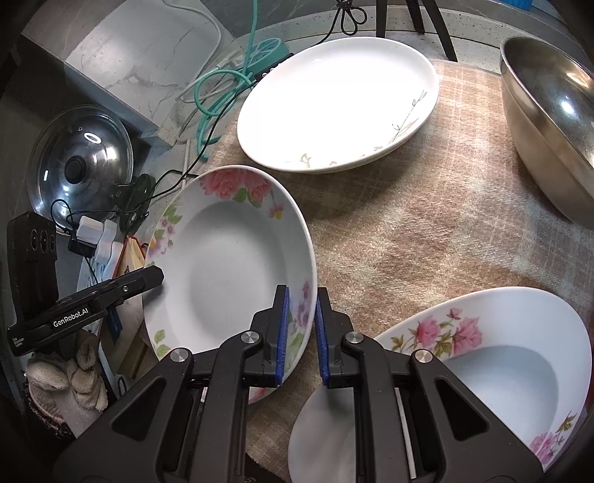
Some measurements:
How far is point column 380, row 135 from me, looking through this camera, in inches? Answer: 5.9 inches, roughly.
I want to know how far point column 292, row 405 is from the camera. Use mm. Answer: Point column 292, row 405 sits about 126 millimetres away.
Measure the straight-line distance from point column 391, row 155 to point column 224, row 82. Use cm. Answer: About 41.7 centimetres apart.
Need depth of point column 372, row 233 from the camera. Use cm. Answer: 13.7 centimetres from the camera.
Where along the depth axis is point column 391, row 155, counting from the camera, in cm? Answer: I'd estimate 14.5 centimetres.
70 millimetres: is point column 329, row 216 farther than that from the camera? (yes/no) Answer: Yes.
